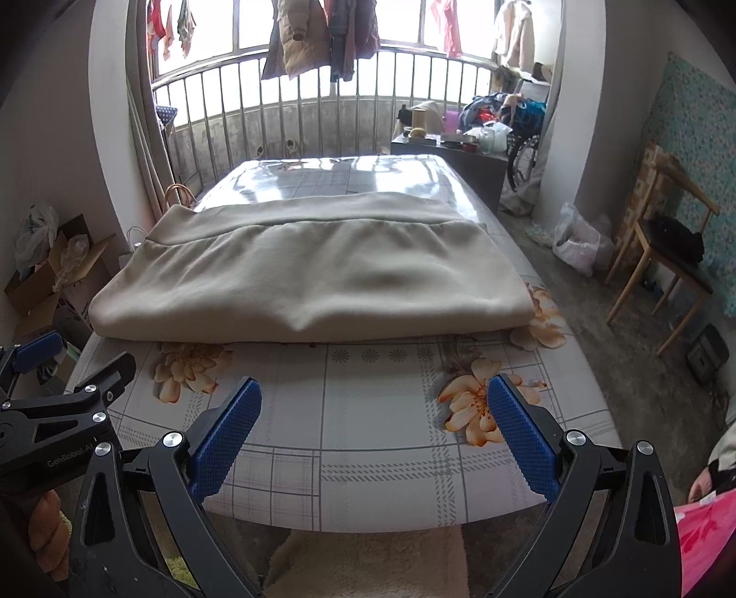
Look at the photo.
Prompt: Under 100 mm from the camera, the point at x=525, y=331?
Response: no

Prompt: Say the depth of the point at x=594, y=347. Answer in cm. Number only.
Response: 81

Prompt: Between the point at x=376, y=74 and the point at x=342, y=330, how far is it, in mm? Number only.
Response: 2234

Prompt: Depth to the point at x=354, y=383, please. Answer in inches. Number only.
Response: 9

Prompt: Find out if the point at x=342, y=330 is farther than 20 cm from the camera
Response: yes

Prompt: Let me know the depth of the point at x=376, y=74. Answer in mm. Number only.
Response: 1631

